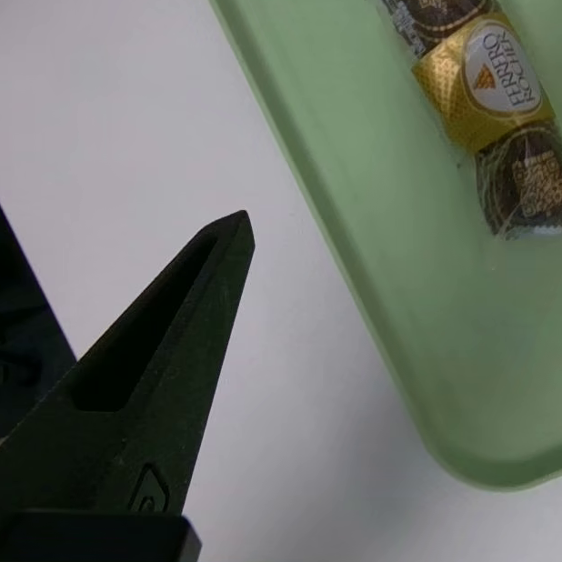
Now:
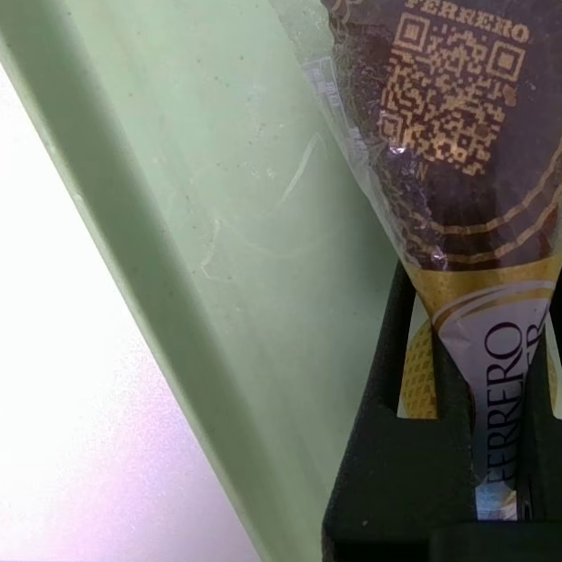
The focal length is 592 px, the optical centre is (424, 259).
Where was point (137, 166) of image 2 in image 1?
[291, 98]
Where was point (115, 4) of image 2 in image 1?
[281, 26]
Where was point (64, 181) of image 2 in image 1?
[259, 110]
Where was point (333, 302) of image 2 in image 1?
[392, 149]
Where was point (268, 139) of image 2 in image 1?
[350, 69]
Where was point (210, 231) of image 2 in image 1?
[327, 123]
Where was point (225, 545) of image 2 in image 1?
[348, 349]
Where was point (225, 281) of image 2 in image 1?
[336, 150]
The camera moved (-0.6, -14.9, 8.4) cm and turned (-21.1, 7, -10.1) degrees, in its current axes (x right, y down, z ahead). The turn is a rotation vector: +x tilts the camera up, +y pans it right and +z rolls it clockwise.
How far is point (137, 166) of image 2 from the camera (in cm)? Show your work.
Same point in image 1: (291, 98)
Lens distortion: small
Without the rotation = (291, 98) rotated by (21.1, -7, 10.1) degrees = (236, -224)
Disparity in y = -224 - 166 = -390 px
Pixels from centre = -224 - 259 = -483 px
Depth = (focal length * move down - pixels from centre * move ahead) / disparity = (592 * (-14.9) - (-483) * 8.4) / (-390) = (-8820.8 - (-4057.2)) / (-390) = -4763.6 / (-390) = 12.2 cm
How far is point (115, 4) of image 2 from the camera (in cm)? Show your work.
Same point in image 1: (281, 26)
Lens distortion: small
Without the rotation = (281, 26) rotated by (21.1, -7, 10.1) degrees = (230, -342)
Disparity in y = -342 - 4 = -346 px
Pixels from centre = -342 - 259 = -601 px
Depth = (focal length * move down - pixels from centre * move ahead) / disparity = (592 * (-14.9) - (-601) * 8.4) / (-346) = (-8820.8 - (-5048.4)) / (-346) = -3772.4 / (-346) = 10.9 cm
